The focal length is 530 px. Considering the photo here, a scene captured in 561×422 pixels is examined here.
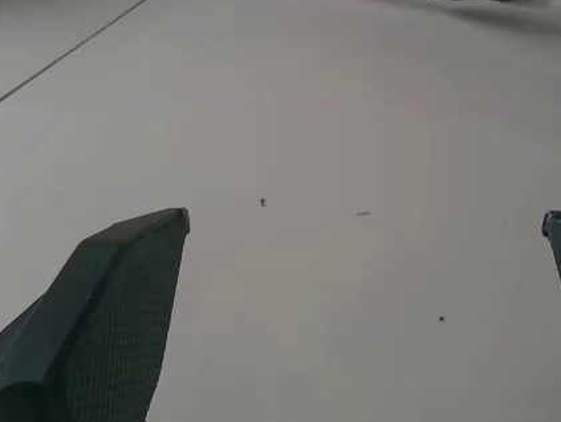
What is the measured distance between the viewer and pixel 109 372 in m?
0.070

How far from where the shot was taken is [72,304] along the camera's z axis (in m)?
0.068

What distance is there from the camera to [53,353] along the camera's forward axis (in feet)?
0.202

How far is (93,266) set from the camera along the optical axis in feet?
0.242

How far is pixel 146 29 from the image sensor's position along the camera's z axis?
32.7 cm

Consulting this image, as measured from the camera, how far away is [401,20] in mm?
341

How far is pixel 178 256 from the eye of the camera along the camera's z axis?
0.100m

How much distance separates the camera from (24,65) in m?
0.295

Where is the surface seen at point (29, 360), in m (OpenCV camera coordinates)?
(-0.028, 0.017, 0.061)

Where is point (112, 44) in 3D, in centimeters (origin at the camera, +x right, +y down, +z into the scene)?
(-10.0, -9.9, 31.2)

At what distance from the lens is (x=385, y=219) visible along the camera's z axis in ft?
0.715
